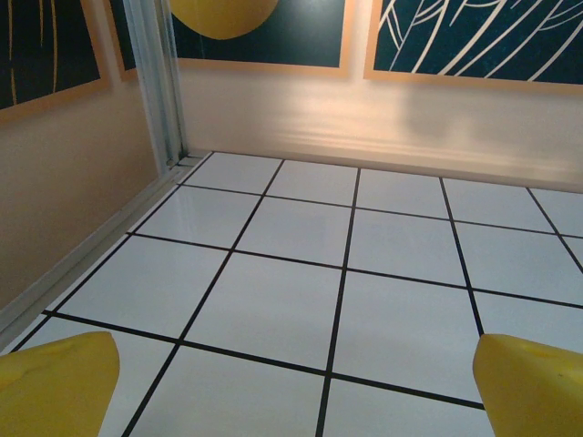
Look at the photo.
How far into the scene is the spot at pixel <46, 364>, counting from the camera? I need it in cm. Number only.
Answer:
7.3
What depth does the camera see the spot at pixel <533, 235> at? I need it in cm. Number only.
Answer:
34.5
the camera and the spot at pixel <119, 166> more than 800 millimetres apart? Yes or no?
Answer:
No.
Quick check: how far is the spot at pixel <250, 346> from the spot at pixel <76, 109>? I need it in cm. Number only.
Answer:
30.5
